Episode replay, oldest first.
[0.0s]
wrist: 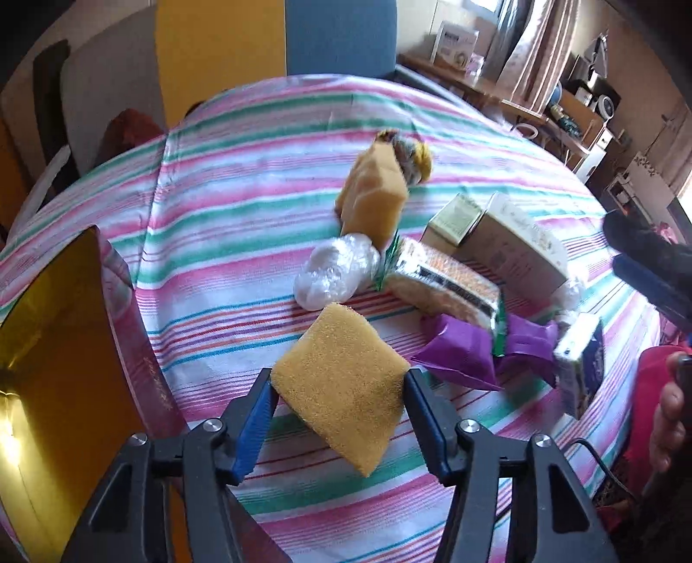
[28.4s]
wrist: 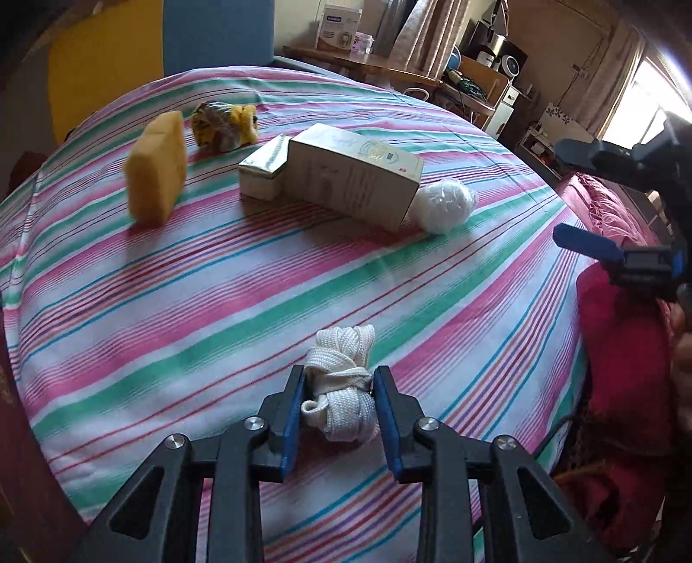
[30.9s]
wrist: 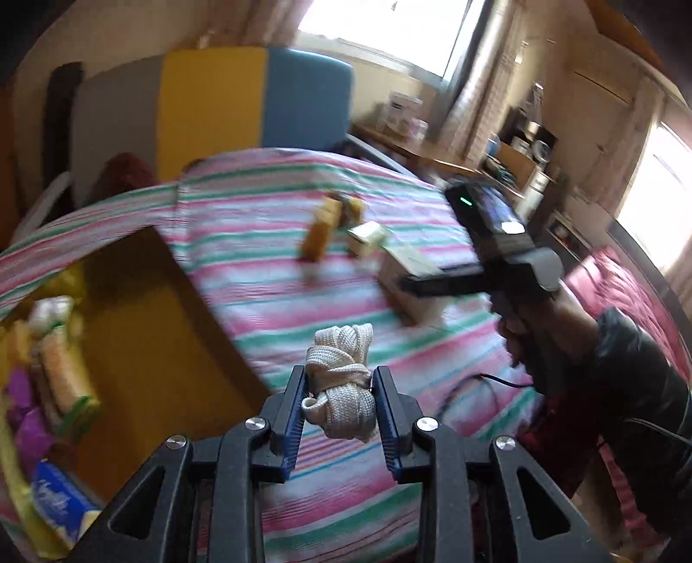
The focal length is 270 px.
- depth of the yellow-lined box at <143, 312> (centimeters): 22.9
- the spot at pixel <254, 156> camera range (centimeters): 47.4
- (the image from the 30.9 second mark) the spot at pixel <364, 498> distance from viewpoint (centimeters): 16.8
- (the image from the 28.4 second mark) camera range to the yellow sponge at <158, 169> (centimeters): 12.5
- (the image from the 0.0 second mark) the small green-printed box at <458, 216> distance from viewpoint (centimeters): 21.3
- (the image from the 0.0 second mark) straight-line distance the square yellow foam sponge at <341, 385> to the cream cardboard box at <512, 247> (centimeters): 19.5
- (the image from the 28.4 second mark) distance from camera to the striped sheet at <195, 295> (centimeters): 13.7
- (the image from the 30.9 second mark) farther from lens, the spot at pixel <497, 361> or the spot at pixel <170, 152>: spot at pixel <170, 152>
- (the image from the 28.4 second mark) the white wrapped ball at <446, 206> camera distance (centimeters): 18.6
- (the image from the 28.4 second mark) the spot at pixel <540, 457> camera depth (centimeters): 12.0
